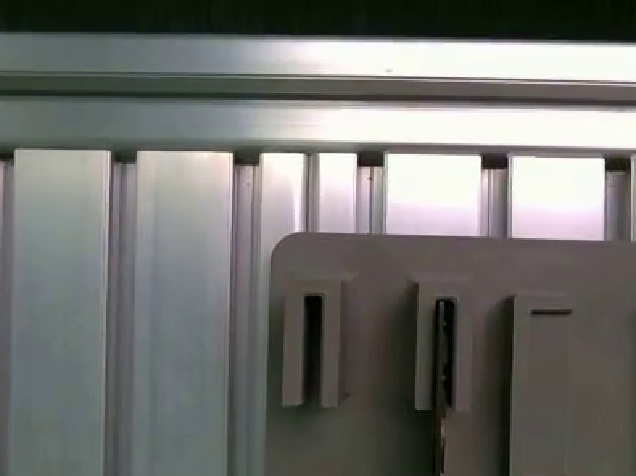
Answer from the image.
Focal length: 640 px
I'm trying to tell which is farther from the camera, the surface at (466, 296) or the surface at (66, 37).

the surface at (66, 37)

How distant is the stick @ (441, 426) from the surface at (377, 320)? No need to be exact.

4 centimetres

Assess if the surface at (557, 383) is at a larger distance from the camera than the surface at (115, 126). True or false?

false

